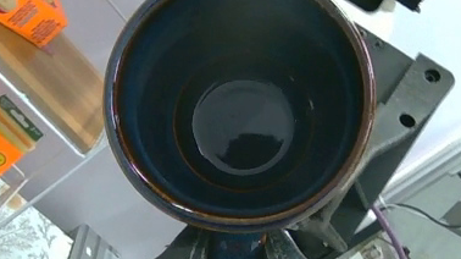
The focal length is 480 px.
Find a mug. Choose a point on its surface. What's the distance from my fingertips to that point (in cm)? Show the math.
Where the fingertips would meet: at (236, 226), depth: about 14.9 cm
Mug: at (240, 84), depth: about 14.0 cm
Forward = object depth - fingertip depth = 14.0 - 14.9 = -0.9 cm
Right of the fingertips: about 0.1 cm
Down from the fingertips: about -4.2 cm
Distance = sqrt(forward^2 + right^2 + down^2) = sqrt((-0.9)^2 + 0.1^2 + (-4.2)^2) = 4.3 cm
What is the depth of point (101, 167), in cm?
79.7
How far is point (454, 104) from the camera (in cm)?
81.7
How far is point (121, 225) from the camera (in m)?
0.856
